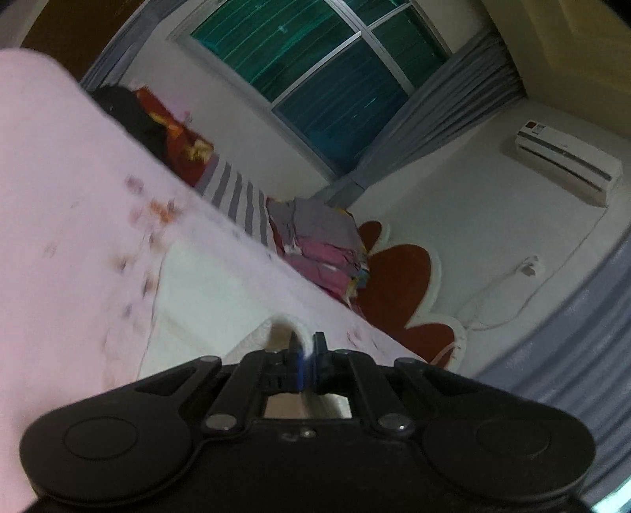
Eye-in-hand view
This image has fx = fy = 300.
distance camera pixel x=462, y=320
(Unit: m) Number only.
1.35

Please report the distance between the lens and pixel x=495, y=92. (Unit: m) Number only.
1.73

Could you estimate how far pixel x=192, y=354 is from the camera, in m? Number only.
0.31

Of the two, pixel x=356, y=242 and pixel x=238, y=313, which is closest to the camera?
pixel x=238, y=313

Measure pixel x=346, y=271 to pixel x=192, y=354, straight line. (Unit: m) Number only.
1.43

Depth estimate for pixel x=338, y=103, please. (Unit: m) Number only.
1.83

